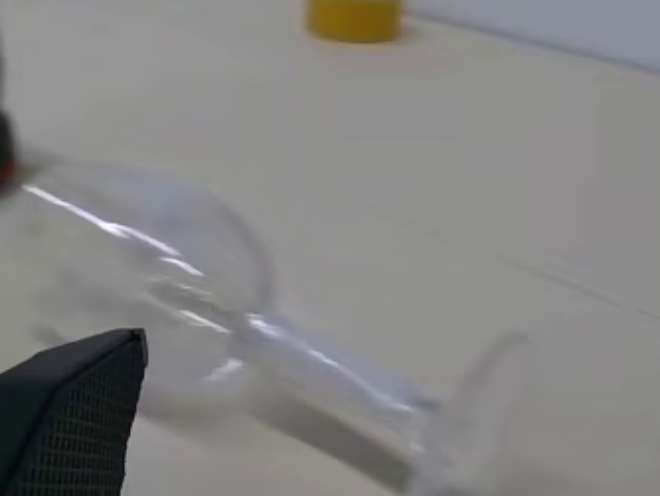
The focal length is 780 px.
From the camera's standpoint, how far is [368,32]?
686 millimetres

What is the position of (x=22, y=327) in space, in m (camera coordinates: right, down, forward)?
(-0.118, 0.031, 0.297)

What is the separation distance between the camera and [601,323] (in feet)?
1.118

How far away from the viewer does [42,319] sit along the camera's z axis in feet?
0.985

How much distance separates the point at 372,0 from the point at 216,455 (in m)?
0.514

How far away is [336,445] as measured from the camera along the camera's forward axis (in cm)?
26.0

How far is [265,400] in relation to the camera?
274 mm

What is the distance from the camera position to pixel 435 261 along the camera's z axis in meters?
0.373

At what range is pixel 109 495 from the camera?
0.088m

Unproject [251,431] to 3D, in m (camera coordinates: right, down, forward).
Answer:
(-0.026, 0.063, 0.263)

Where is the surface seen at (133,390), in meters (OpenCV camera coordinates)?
(-0.025, 0.018, 0.097)

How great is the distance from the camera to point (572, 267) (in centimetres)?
38.0

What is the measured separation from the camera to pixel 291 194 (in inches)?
16.55
